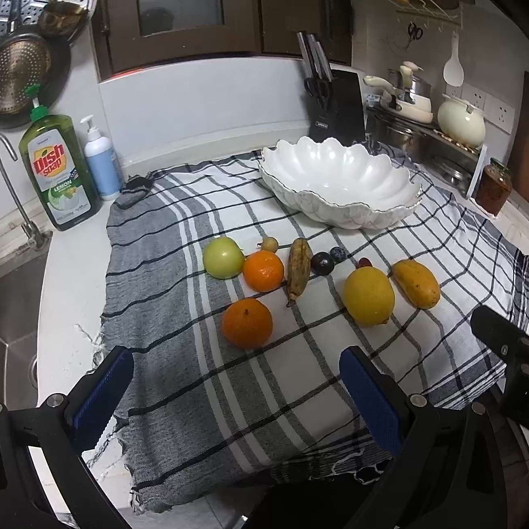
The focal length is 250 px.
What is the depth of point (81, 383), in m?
0.073
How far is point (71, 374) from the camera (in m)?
0.219
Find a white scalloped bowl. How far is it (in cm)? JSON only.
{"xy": [348, 188], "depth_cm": 42.4}
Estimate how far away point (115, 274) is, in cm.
30.8
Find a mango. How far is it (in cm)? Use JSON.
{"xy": [414, 278], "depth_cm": 24.1}
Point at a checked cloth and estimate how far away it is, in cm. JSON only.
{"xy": [206, 414], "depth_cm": 19.5}
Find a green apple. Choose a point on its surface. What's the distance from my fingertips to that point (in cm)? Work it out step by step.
Where the fingertips would meet: at (235, 341), depth ≈ 13.1 cm
Green apple: at (222, 256), depth ≈ 27.1 cm
Ahead = object depth - fingertip depth = 27.1 - 13.1 = 14.0 cm
Right of the fingertips ≈ -1.5 cm
Down from the fingertips ≈ -5.7 cm
Total distance = √(ahead² + right² + down²) = √(14.0² + (-1.5)² + (-5.7)²) = 15.2 cm
